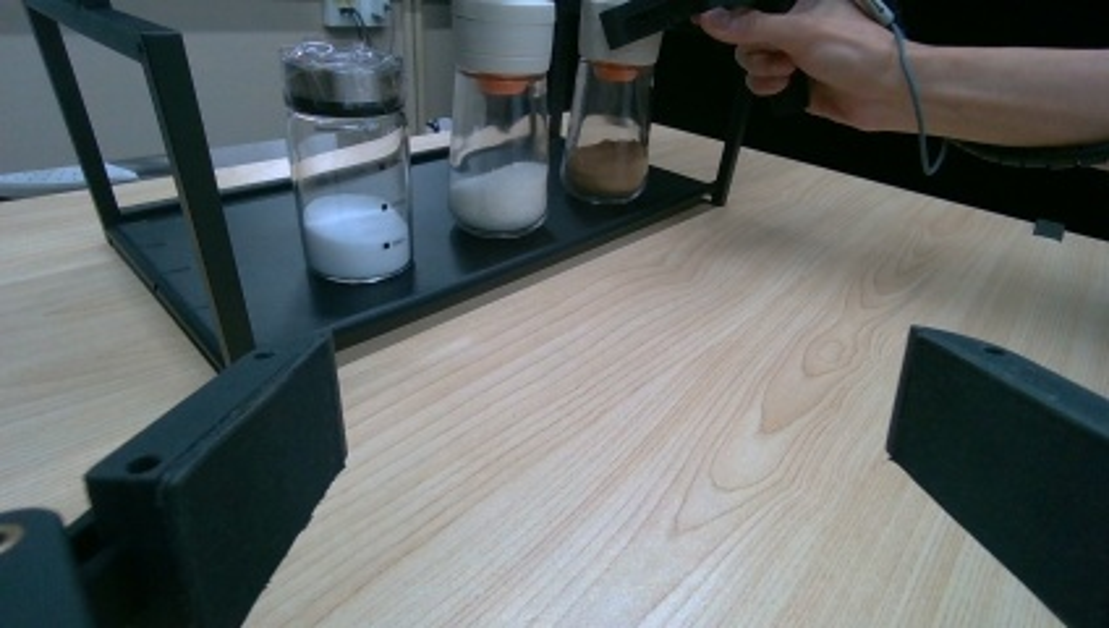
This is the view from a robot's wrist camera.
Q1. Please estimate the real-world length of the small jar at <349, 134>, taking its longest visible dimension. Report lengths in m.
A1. 0.120 meters.

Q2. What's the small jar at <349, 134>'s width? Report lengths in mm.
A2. 60 millimeters.

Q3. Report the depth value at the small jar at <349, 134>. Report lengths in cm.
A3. 28.2 centimeters.

